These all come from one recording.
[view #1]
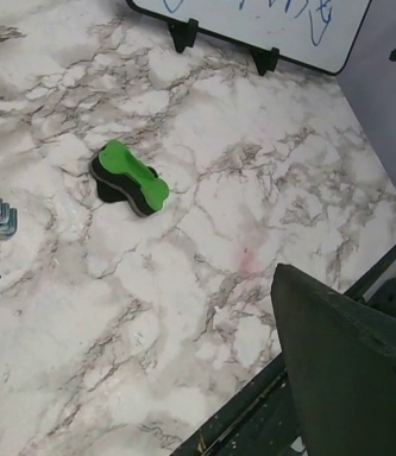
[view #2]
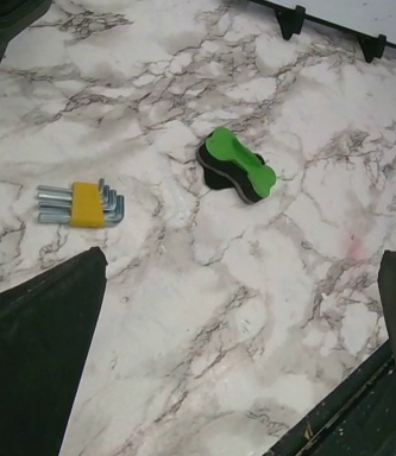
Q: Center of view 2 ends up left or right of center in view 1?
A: Left.
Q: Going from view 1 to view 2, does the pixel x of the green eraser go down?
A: No.
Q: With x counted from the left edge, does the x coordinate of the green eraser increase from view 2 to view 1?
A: No.
